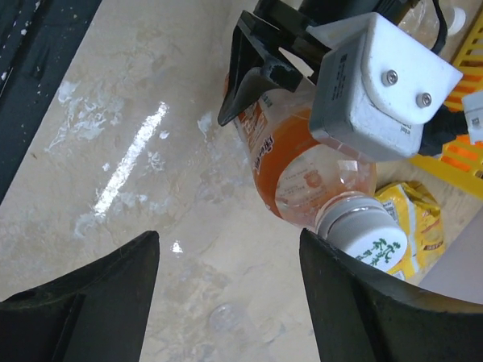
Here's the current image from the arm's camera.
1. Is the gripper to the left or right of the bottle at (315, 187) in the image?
Left.
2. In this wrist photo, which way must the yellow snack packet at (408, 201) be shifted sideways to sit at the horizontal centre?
Left.
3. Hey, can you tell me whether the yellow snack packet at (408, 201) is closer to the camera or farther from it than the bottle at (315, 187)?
Farther.
